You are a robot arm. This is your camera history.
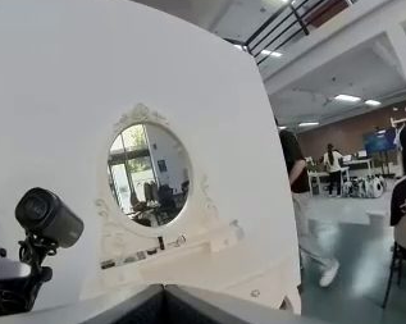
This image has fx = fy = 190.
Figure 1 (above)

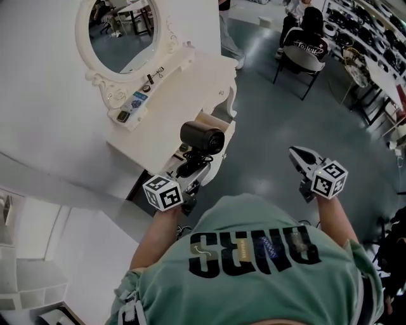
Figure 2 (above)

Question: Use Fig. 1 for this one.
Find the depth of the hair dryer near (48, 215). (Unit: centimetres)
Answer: That's 20.3 cm.

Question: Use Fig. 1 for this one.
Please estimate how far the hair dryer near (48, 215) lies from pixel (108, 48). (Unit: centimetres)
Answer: roughly 117.1 cm

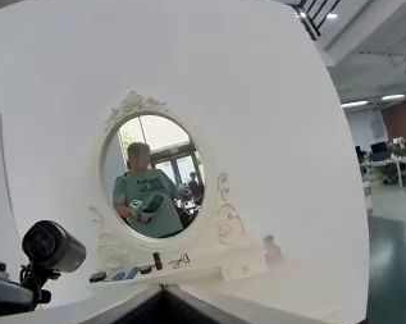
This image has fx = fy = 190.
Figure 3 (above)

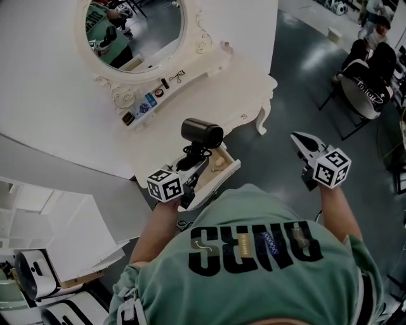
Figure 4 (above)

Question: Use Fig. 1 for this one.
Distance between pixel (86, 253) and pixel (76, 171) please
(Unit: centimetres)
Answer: 43.2 cm or so.

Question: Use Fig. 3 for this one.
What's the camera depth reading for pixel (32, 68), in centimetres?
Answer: It's roughly 85.0 cm from the lens.

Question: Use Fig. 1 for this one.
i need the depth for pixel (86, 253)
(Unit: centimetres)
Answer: About 77.1 cm from the camera.

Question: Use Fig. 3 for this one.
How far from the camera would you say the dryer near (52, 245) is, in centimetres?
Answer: Depth: 19.8 cm.

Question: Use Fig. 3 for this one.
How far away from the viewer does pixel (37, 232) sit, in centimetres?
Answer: 19.5 cm, roughly.

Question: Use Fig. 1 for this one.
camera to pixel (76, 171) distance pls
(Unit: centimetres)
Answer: That's 83.2 cm.

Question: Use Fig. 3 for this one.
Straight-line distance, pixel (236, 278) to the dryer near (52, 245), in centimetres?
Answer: Close to 66.4 cm.

